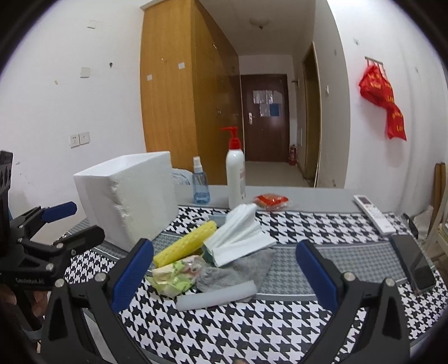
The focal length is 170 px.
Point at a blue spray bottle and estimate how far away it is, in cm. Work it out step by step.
Pixel: (201, 193)
Edges: (199, 157), (202, 204)
Span in pixels = √((202 - 199)² + (204 - 157)²) = 47 px
True span ≈ 12.9 cm
Depth = focal length · true span / span in pixels = 170 · 12.9 / 47 = 46.7 cm
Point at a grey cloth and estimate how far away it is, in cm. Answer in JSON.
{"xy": [252, 267], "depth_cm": 22.1}
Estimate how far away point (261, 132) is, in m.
3.611
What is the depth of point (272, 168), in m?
3.281
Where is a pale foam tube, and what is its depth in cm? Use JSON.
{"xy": [196, 301], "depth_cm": 18.6}
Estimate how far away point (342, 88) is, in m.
0.954
